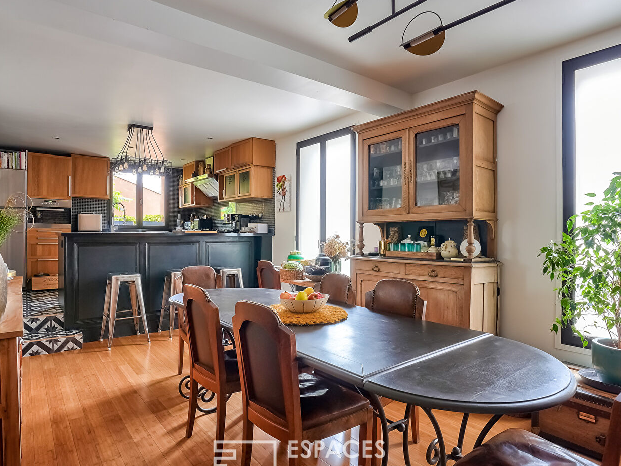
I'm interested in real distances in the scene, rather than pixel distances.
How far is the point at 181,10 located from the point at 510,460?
2973 millimetres

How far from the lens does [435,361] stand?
1528 mm

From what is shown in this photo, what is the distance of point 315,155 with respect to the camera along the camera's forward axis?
17.8 ft

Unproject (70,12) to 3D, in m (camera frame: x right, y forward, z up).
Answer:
(-1.37, 2.27, 1.26)

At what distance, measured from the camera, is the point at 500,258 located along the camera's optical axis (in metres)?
3.34

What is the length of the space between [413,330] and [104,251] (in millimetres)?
3910

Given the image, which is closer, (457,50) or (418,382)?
(418,382)

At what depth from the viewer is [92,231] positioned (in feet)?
14.8

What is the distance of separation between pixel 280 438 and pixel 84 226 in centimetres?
699

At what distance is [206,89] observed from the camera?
4.00m

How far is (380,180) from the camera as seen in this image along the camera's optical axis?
390cm

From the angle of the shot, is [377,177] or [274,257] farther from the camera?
[274,257]

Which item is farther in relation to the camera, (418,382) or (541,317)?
(541,317)

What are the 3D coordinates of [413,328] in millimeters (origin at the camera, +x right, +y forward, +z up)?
(536, 2037, -497)

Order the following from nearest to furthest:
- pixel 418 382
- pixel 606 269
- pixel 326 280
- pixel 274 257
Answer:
pixel 418 382
pixel 606 269
pixel 326 280
pixel 274 257

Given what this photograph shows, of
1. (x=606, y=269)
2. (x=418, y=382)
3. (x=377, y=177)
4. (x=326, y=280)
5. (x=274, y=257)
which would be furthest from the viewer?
(x=274, y=257)

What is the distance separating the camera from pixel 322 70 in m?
3.34

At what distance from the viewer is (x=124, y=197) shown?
816 cm

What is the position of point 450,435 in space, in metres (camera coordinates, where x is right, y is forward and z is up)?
(0.87, 2.42, -1.26)

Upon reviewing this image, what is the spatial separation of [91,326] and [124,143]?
3189 mm

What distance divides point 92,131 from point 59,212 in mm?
2280

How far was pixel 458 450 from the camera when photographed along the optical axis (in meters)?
1.90

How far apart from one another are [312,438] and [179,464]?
95 centimetres
